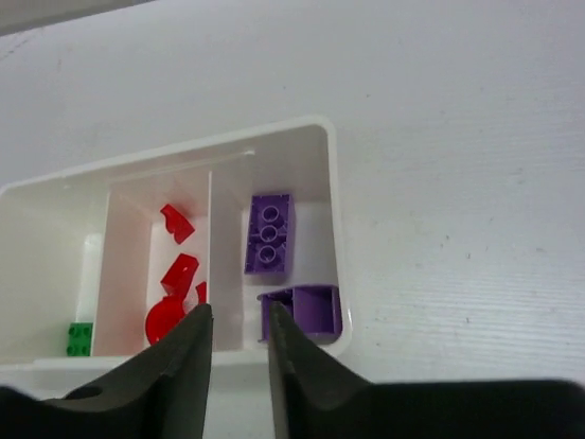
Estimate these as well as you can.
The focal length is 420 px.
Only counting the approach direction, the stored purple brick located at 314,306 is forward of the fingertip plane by 62 millimeters.
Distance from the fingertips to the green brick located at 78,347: 254 millimeters.
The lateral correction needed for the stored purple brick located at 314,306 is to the right.
